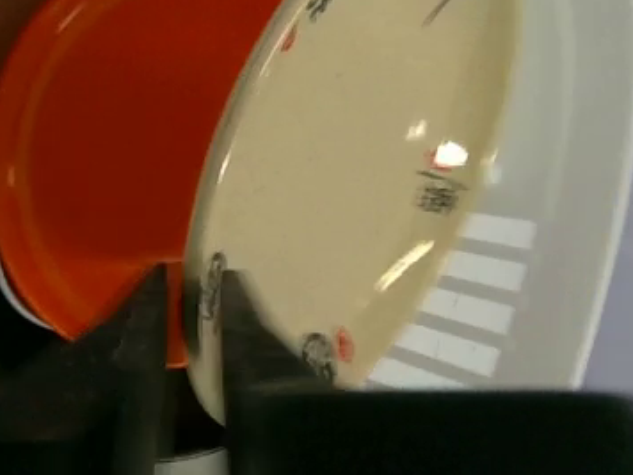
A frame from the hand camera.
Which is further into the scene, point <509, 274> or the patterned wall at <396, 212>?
I don't see any patterned wall in this image.
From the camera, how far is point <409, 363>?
approx. 36.1 cm
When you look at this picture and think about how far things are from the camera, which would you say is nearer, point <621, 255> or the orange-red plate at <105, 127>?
the orange-red plate at <105, 127>
